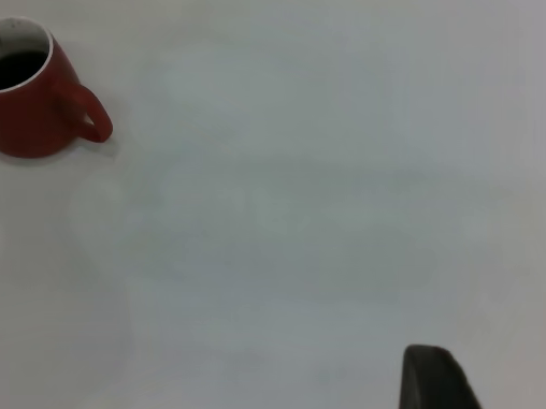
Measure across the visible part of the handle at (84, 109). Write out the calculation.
Real span ≈ 5.9 cm
Edge pixels: (69, 81), (102, 141)
Span in the image = √((102 - 69)² + (141 - 81)²) = 68 px
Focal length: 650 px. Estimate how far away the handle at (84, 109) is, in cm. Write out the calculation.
Distance from the camera = focal length × real span / span in the image = 650 × 5.9 / 68 = 56.4 cm
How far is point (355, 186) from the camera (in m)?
0.563
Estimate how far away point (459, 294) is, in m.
0.511
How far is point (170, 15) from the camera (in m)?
0.672
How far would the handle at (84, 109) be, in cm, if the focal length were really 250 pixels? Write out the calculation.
Distance from the camera = focal length × real span / span in the image = 250 × 5.9 / 68 = 21.7 cm
